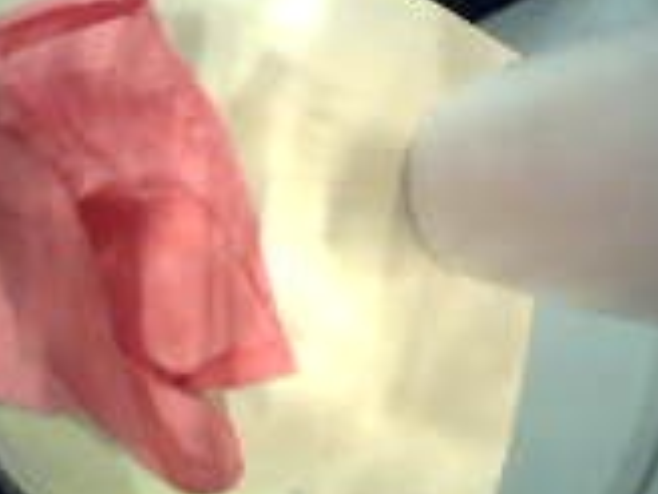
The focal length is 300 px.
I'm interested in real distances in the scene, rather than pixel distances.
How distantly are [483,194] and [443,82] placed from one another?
0.128 meters

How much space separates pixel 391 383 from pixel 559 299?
0.150m

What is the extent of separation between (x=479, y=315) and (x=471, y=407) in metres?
0.105

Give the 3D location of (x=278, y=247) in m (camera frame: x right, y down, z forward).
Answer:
(-0.030, 0.001, 0.193)

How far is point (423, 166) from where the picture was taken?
0.185 metres

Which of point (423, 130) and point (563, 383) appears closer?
point (423, 130)

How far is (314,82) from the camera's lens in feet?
0.584

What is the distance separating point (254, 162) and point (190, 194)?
50mm

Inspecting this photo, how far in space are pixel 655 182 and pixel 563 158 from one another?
3.9cm

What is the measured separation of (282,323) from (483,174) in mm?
151

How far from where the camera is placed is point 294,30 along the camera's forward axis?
166mm

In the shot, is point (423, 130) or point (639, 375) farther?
point (639, 375)

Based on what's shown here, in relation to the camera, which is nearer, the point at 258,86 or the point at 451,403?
the point at 258,86

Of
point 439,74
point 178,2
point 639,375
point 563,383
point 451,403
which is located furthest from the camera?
point 563,383

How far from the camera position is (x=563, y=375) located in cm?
62.7

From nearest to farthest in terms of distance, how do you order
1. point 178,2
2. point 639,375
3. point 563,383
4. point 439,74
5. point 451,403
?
point 178,2
point 439,74
point 451,403
point 639,375
point 563,383

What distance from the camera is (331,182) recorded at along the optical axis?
0.639ft

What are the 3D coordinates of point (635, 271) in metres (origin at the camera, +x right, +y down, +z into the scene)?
(0.111, 0.019, 0.077)

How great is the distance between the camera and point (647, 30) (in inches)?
2.09

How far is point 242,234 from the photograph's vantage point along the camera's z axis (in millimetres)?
167

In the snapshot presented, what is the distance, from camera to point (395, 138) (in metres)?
0.203

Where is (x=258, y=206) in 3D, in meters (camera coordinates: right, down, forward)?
(-0.042, -0.022, 0.185)

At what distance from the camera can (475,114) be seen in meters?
0.141
